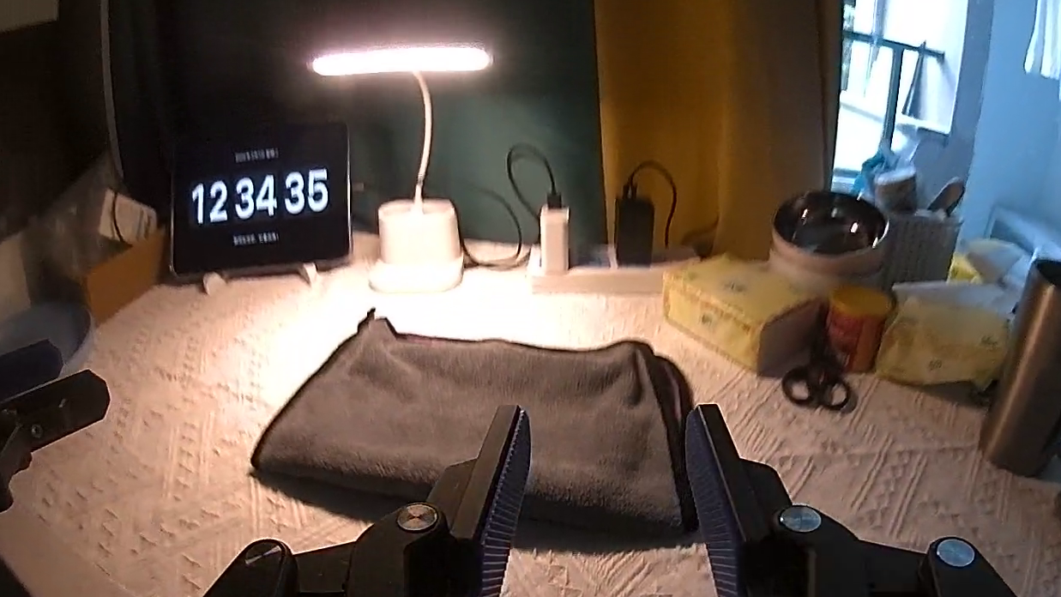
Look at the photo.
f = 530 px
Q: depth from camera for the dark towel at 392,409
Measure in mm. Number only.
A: 361
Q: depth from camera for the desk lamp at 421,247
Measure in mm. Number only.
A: 567
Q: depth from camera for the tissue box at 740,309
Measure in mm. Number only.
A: 437
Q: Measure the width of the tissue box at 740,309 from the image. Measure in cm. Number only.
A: 14
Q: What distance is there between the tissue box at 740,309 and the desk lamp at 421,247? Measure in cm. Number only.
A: 35
